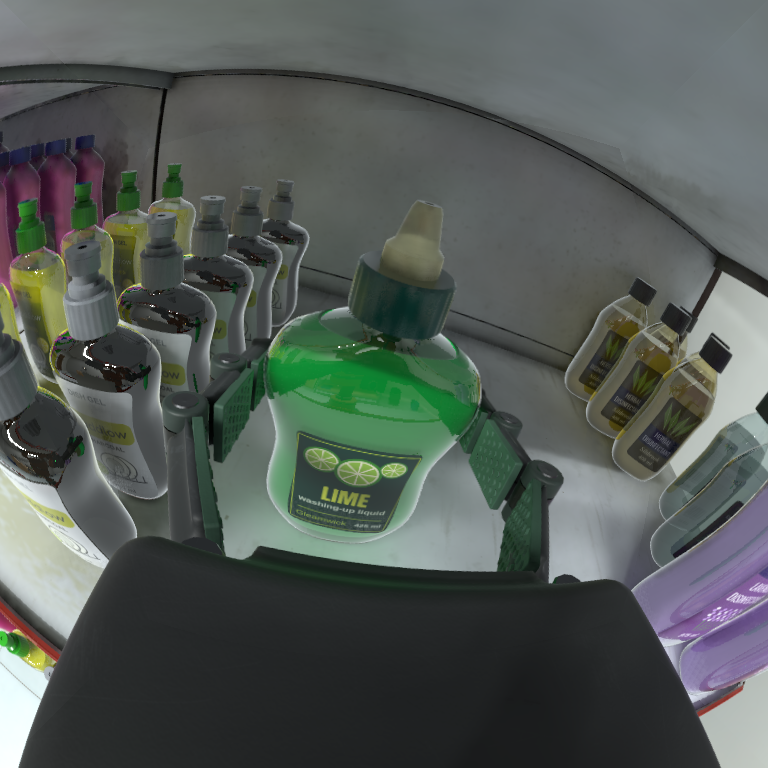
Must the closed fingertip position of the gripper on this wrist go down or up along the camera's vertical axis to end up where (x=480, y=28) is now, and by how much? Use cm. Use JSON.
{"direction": "up", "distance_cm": 19.4}

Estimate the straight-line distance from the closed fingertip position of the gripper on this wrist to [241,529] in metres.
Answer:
0.13

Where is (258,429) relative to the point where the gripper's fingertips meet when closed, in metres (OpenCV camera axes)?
(-0.095, 0.032, 0.100)

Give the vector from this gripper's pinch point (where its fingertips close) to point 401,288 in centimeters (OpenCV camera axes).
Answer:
(1.3, -3.6, -6.2)

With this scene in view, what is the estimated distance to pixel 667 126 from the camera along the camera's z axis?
117 mm

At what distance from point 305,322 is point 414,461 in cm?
7.8

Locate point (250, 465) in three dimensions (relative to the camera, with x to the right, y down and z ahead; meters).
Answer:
(-0.099, 0.061, 0.242)

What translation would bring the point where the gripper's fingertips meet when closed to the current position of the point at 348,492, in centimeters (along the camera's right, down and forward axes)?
(-1.0, 5.0, 0.1)

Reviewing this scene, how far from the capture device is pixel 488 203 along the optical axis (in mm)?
389

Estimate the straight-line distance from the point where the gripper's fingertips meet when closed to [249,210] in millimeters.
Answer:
195

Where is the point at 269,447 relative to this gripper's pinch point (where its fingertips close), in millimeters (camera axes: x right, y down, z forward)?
(-82, 45, 90)

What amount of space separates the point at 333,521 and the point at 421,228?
0.524 feet

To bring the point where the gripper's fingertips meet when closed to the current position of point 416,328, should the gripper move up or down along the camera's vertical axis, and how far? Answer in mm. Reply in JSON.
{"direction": "up", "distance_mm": 24}

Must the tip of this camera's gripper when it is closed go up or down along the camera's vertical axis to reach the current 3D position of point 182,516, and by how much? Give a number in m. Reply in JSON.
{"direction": "down", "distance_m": 0.026}

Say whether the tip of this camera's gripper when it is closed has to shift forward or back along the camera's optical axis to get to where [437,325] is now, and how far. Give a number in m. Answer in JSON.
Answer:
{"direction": "back", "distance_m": 0.048}

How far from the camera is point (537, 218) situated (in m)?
0.39

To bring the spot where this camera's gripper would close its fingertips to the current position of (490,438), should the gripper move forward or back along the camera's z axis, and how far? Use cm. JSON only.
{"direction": "back", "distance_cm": 2.7}

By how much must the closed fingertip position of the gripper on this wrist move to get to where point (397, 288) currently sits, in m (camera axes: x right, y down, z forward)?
(0.012, -0.036, -0.062)

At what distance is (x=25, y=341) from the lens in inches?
9.71
